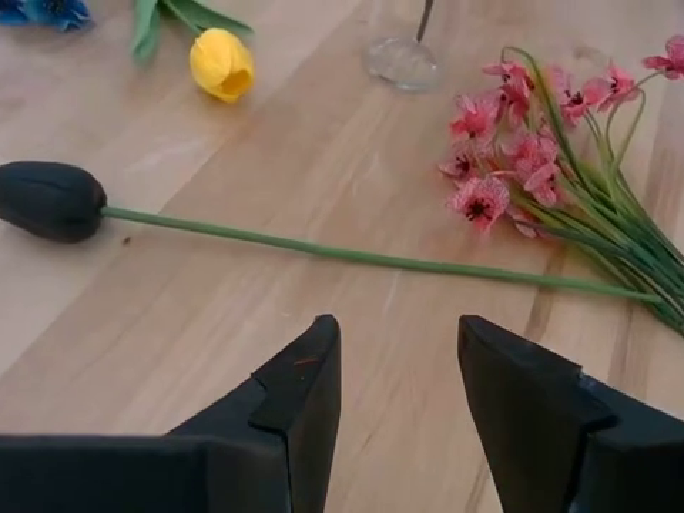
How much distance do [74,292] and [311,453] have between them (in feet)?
0.572

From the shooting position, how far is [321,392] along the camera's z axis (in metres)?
0.079

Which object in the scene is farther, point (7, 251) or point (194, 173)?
point (194, 173)

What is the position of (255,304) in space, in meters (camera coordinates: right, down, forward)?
(-0.040, 0.022, 0.218)

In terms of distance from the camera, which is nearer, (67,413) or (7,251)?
(67,413)

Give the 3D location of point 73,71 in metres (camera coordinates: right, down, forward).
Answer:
(-0.151, -0.104, 0.263)

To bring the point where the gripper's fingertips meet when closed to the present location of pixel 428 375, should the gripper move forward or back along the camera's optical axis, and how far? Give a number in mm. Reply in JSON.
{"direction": "forward", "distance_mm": 107}

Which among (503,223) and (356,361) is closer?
(356,361)

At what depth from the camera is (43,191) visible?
0.194m

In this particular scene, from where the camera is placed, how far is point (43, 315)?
0.199 m

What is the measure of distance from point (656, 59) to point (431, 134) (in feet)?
0.463

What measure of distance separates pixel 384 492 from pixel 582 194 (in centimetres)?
19.0

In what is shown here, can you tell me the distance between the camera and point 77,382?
189mm

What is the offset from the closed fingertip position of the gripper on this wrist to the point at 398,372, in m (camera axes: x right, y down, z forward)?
(0.013, 0.034, 0.105)

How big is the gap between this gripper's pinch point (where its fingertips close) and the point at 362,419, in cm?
10.5

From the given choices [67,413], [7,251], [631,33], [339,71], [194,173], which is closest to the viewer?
[67,413]

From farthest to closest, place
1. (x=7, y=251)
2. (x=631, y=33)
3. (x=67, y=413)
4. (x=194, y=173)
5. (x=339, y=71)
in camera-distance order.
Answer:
(x=631, y=33) → (x=339, y=71) → (x=194, y=173) → (x=7, y=251) → (x=67, y=413)

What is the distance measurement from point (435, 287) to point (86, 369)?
0.164m

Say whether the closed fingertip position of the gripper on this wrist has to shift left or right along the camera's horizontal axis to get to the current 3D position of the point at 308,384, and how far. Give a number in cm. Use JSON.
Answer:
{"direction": "left", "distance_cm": 1.8}

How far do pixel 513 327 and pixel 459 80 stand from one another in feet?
0.589

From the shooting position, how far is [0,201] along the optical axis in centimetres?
19.5

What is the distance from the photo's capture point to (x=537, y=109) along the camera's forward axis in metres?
0.255

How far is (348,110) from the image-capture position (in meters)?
0.287

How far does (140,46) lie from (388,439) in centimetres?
24.7

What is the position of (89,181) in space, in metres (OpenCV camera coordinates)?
(-0.111, -0.033, 0.206)

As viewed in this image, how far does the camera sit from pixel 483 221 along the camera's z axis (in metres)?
0.236

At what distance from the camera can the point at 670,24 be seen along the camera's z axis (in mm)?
410
